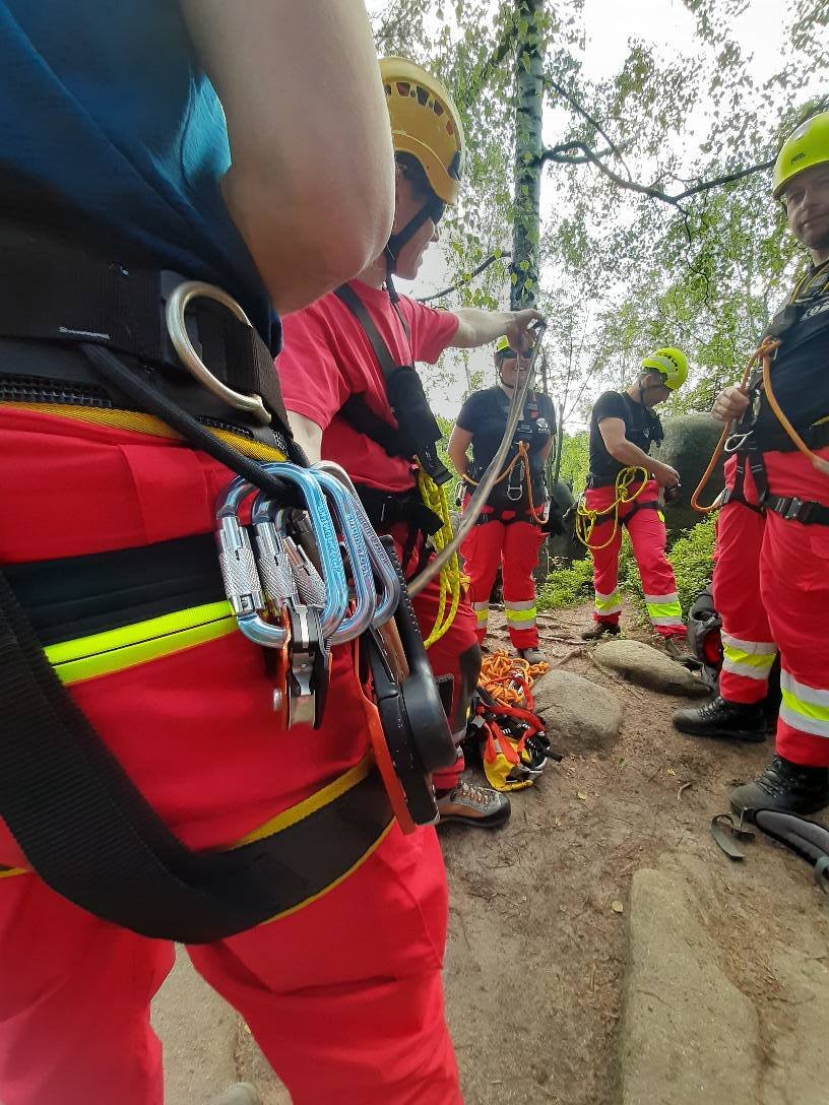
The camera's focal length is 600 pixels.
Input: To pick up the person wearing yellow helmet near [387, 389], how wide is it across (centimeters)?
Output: 53.8 centimeters
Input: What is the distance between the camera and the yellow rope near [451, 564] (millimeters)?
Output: 1414 millimeters
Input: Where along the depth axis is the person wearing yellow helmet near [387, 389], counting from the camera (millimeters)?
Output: 1245 millimeters
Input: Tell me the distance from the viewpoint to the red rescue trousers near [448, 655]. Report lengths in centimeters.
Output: 139.5 centimeters
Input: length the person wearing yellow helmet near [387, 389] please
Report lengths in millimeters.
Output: 1652 millimeters
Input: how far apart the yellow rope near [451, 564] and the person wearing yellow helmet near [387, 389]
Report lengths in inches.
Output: 16.9 inches
